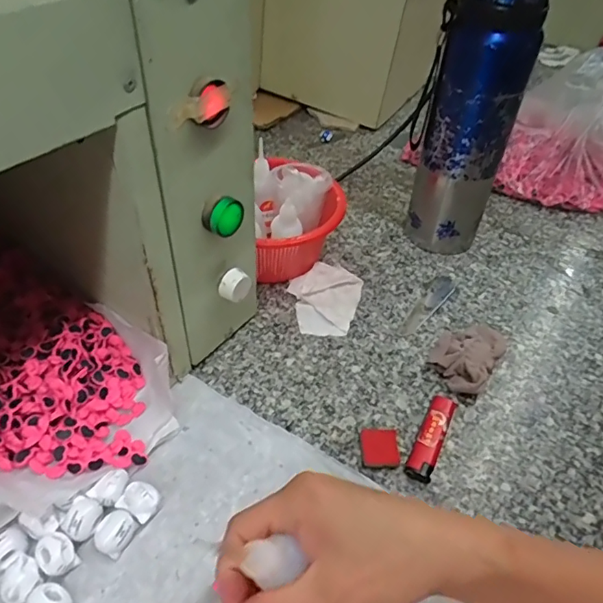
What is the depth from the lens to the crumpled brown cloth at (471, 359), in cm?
44.7
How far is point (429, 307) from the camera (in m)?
0.51
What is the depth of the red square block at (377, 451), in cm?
38.7
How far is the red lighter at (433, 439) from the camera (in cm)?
39.5
